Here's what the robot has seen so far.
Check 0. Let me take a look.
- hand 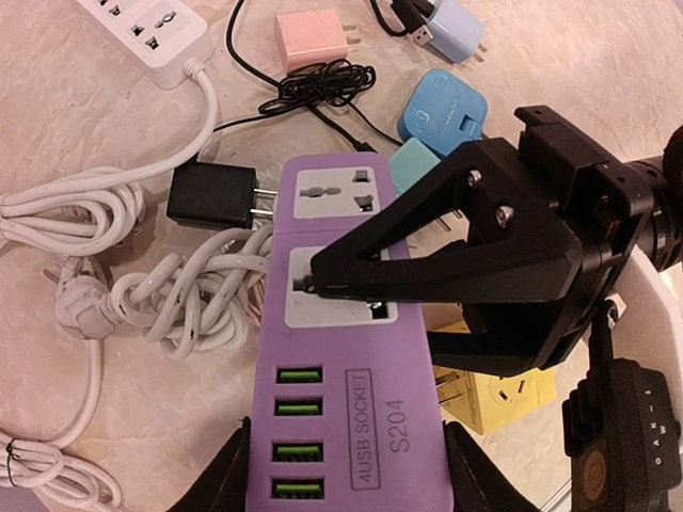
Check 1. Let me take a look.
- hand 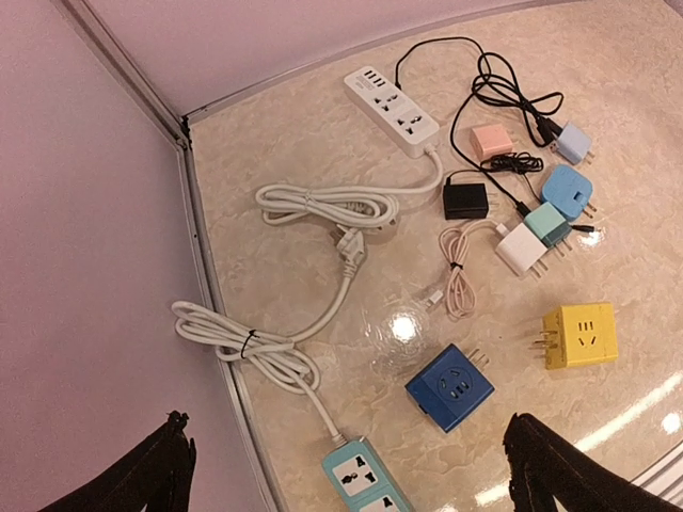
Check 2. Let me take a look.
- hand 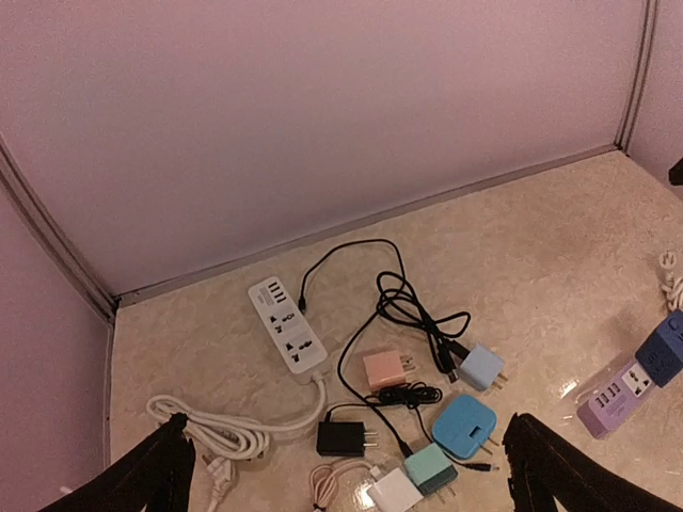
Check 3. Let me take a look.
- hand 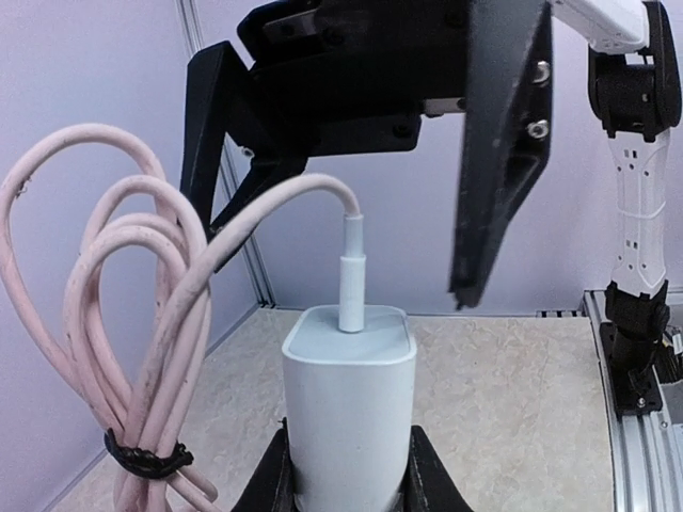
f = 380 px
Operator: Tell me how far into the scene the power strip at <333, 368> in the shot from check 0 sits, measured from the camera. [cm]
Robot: It's about 10 centimetres away.
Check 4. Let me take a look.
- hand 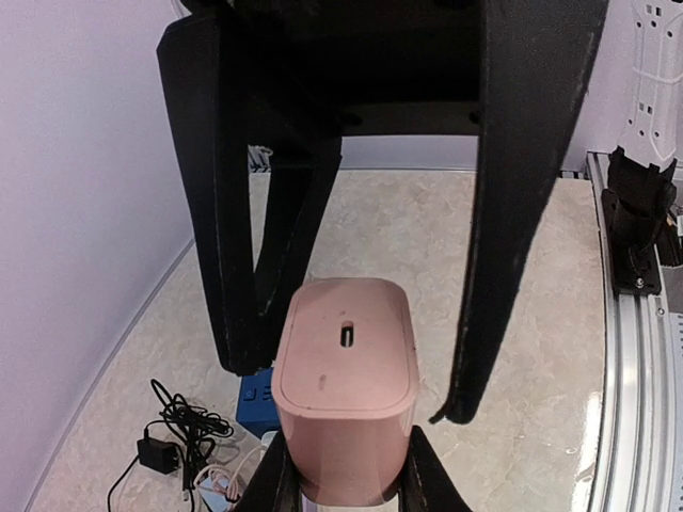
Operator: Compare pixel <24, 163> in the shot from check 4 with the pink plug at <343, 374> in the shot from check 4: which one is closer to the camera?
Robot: That would be the pink plug at <343, 374> in the shot from check 4.
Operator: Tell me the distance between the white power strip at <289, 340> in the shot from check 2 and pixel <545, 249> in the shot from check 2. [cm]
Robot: About 41 centimetres, straight-line.
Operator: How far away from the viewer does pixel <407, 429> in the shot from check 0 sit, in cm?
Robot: The depth is 8 centimetres.
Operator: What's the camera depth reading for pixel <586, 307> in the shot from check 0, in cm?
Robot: About 11 centimetres.
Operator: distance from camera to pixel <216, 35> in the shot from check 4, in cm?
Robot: Somewhere near 6 centimetres.
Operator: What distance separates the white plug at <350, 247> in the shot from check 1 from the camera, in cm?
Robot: About 41 centimetres from the camera.
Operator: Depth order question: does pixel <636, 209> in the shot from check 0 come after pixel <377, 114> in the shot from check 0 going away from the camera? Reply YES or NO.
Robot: NO.
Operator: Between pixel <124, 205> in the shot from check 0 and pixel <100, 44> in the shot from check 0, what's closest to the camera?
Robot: The closer one is pixel <124, 205> in the shot from check 0.
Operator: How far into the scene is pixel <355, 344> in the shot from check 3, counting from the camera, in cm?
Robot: It's about 7 centimetres away.
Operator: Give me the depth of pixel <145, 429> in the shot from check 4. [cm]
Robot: Approximately 40 centimetres.
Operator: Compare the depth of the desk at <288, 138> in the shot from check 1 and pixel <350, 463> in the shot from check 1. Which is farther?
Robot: The desk at <288, 138> in the shot from check 1 lies farther out.
